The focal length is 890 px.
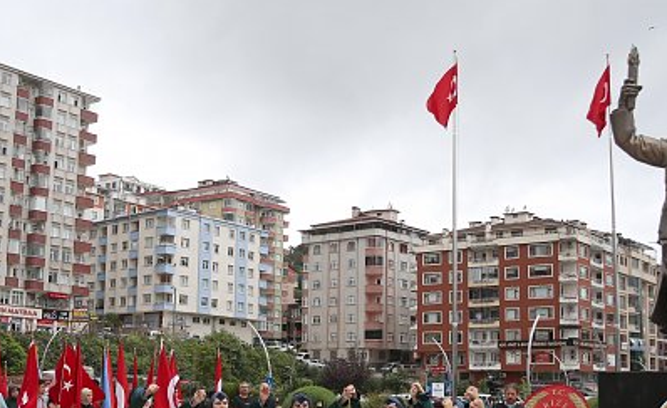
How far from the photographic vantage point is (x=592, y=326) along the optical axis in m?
78.8

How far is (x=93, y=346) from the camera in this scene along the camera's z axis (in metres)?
47.0

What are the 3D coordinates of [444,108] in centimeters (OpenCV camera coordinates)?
(282, -241, 2285)

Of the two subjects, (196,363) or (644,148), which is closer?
(644,148)

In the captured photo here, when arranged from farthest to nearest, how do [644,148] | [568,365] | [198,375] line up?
[568,365] > [198,375] > [644,148]

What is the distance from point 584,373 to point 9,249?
50.9 m

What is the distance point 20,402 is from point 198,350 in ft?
132

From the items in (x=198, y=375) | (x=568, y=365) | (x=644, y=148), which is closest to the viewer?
(x=644, y=148)

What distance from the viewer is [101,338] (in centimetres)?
5153

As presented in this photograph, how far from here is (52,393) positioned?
1754 centimetres

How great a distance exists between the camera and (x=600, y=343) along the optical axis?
78.2 meters

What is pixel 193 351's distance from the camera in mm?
53820

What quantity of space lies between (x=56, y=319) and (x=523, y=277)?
133 ft

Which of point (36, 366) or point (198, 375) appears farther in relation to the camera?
point (198, 375)

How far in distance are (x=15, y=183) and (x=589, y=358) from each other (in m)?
52.3

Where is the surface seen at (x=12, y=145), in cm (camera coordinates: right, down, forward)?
(-2843, -518, 7849)

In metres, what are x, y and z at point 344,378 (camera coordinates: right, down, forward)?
(0.68, 11.00, 55.85)

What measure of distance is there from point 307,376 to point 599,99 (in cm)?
4731

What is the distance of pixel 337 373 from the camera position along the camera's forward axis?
5629 cm

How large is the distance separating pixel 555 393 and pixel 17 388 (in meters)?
11.8

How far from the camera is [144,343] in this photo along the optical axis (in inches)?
2069

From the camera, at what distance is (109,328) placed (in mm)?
64871
